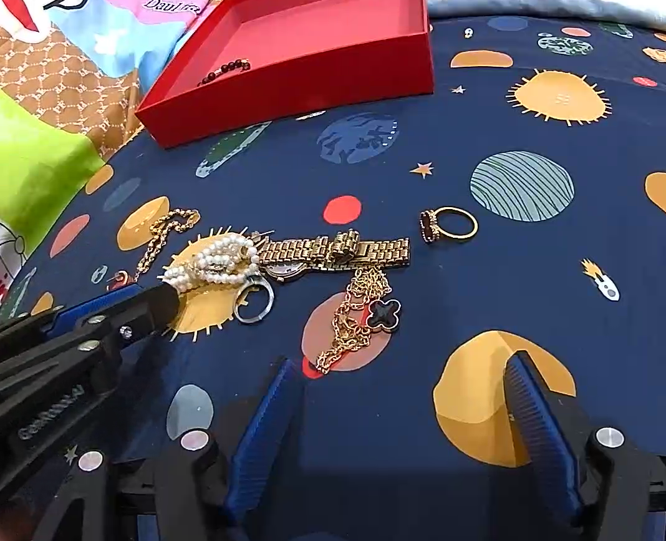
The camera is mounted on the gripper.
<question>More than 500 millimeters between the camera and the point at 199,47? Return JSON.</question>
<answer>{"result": false}</answer>
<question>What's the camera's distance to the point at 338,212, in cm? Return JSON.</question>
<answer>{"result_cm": 18.7}</answer>
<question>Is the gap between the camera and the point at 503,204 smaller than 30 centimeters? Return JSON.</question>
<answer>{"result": true}</answer>
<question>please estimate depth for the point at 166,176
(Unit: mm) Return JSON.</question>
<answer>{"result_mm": 273}</answer>
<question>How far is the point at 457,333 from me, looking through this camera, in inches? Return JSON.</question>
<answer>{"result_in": 5.1}</answer>
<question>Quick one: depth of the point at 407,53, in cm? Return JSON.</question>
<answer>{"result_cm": 21.2}</answer>
